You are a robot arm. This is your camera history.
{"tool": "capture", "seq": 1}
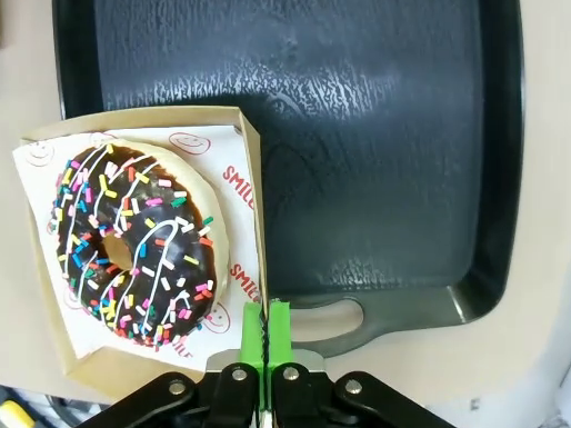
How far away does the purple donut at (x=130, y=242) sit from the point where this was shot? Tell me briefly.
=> Looks like 5.7in.
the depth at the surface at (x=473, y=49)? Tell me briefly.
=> The depth is 9.0in.
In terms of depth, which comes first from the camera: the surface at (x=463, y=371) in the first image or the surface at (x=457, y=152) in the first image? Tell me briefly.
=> The surface at (x=457, y=152) in the first image is the nearer one.
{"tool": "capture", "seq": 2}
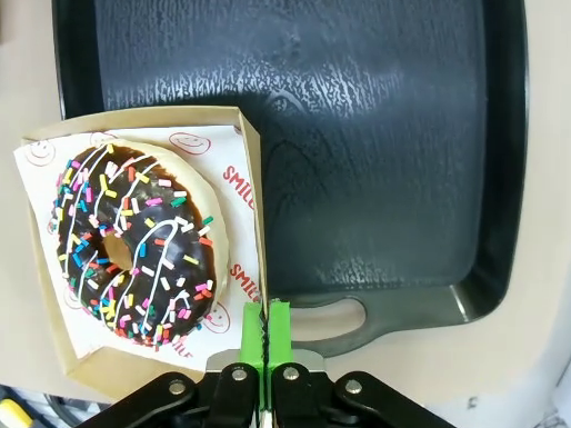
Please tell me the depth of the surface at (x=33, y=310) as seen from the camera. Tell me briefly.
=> Looks like 11.9in.
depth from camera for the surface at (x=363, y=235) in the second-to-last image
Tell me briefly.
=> Its depth is about 10.6in.
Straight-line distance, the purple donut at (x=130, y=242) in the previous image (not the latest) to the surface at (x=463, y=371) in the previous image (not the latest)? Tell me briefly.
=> I'd say 12.0in.
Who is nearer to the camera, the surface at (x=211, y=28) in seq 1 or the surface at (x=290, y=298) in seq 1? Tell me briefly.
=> That's the surface at (x=211, y=28) in seq 1.
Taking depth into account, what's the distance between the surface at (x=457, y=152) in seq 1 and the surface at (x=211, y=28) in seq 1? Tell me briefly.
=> I get 6.9in.
